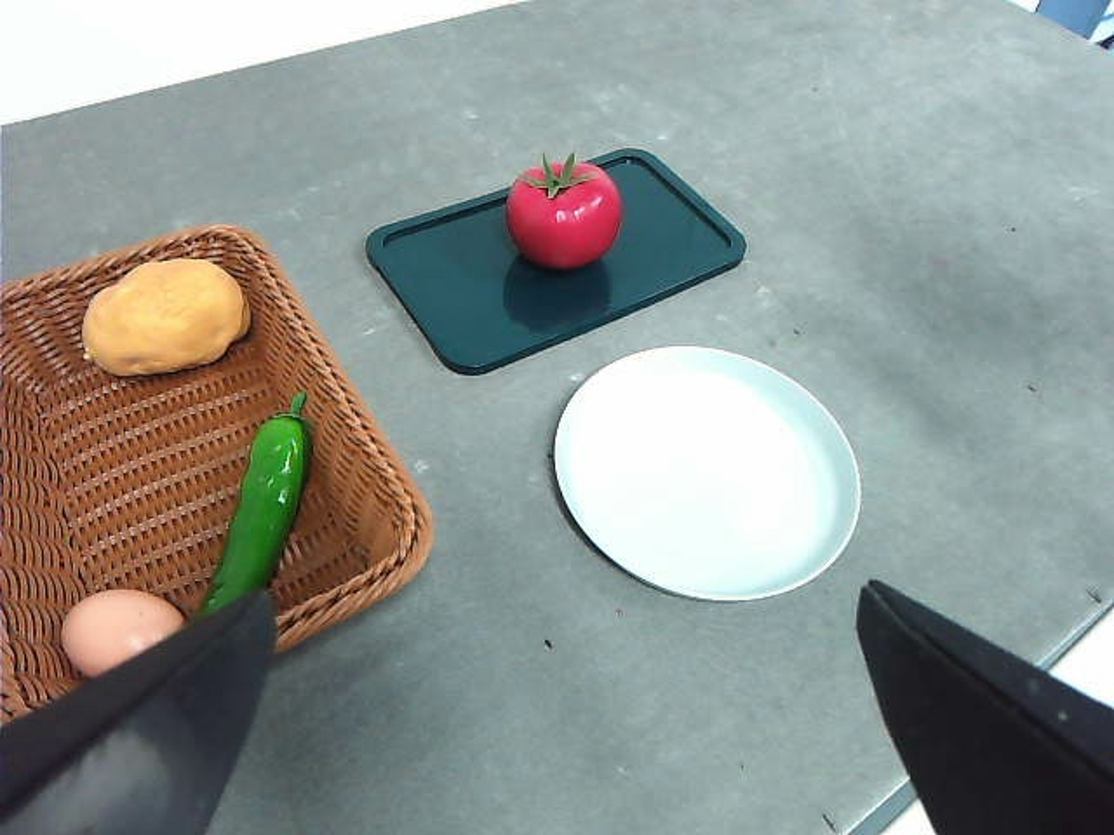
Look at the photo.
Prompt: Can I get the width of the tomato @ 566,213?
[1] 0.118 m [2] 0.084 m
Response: [2]

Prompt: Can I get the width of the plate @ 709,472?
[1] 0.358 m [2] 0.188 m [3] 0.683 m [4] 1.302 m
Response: [2]

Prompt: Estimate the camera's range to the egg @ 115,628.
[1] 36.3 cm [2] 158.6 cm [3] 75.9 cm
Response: [1]

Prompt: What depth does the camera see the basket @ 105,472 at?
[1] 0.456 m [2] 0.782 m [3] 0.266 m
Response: [1]

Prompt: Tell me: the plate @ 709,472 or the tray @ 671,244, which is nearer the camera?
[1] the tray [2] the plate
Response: [2]

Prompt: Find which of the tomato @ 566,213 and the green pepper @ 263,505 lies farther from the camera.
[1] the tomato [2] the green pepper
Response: [1]

